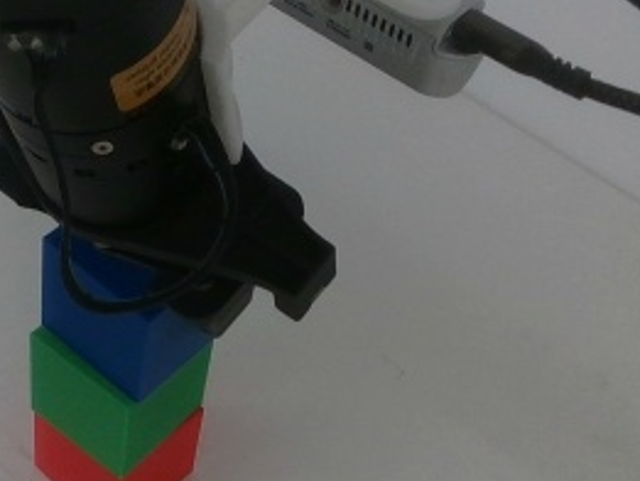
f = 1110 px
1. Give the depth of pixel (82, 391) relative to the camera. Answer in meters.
0.409 m
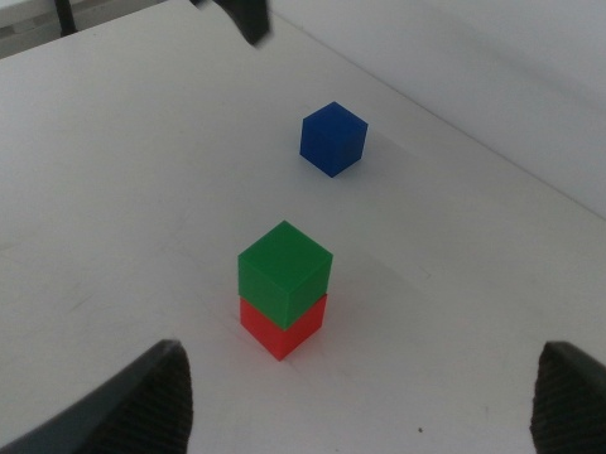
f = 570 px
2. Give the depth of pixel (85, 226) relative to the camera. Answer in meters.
0.554 m
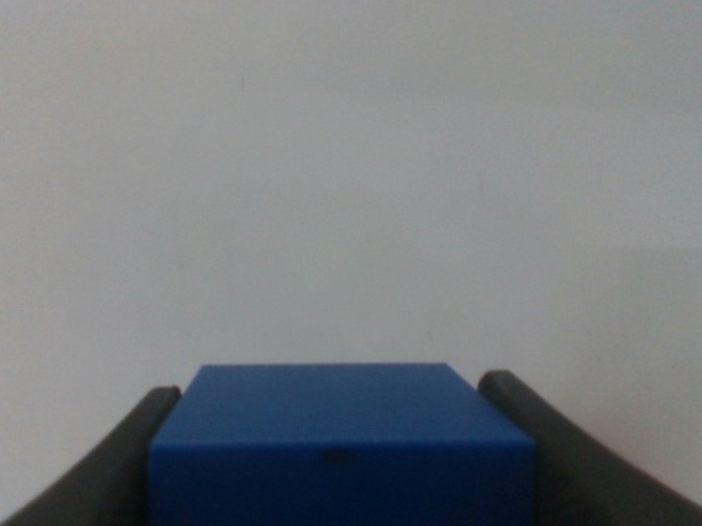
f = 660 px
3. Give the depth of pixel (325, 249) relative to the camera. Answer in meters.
0.280 m
